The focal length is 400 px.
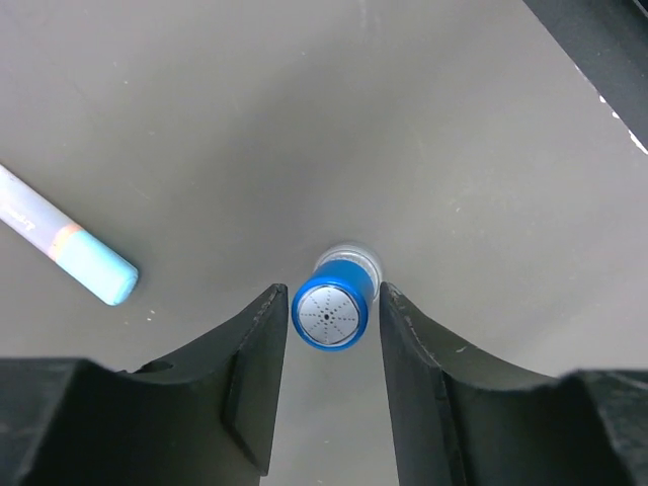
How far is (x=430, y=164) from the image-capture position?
181 mm

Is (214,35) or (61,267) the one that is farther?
(61,267)

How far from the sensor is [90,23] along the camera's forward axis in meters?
0.20

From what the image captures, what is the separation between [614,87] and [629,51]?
0.01m

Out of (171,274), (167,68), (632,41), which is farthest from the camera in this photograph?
(171,274)

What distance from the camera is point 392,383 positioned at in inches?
4.48

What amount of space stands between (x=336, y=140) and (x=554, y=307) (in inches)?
5.06

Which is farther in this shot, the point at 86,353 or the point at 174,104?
the point at 86,353

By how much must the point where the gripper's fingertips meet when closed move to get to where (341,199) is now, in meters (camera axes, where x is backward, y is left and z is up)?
(-0.041, -0.005, 0.040)

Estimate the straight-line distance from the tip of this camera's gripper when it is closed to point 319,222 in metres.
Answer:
0.05

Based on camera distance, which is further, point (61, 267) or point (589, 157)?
point (61, 267)

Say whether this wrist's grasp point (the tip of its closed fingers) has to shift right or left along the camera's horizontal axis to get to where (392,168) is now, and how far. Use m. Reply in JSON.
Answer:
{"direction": "right", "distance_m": 0.028}

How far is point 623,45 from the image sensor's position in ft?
0.54

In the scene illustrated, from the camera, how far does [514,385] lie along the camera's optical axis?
40mm

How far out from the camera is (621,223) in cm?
17.2

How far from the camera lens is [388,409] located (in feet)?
0.68

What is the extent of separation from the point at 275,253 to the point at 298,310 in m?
0.07

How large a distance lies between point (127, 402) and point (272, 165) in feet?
0.52

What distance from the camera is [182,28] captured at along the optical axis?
18.8 centimetres

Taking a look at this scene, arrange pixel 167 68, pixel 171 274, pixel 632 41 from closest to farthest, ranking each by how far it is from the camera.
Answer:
pixel 632 41 → pixel 167 68 → pixel 171 274

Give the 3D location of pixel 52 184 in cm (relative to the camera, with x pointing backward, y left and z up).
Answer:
(-21.5, 15.2, 3.2)

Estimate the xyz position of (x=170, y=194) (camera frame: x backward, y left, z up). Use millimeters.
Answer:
(-204, 82, 25)

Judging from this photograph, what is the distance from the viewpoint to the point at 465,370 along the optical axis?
0.07 m

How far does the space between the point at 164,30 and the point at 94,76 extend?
0.04m

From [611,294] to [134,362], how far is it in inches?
9.89

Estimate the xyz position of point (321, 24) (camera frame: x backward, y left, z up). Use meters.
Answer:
(-0.177, 0.004, 0.099)

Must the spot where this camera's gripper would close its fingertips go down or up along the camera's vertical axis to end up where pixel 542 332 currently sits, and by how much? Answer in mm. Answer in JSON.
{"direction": "down", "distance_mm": 23}
